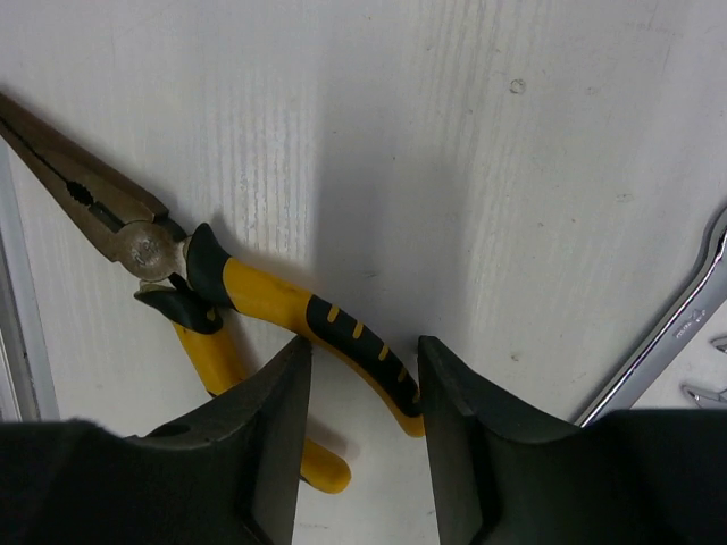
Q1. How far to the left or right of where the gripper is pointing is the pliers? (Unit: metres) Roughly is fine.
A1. Left: 0.05m

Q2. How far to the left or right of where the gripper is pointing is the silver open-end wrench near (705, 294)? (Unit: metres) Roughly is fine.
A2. Right: 0.11m

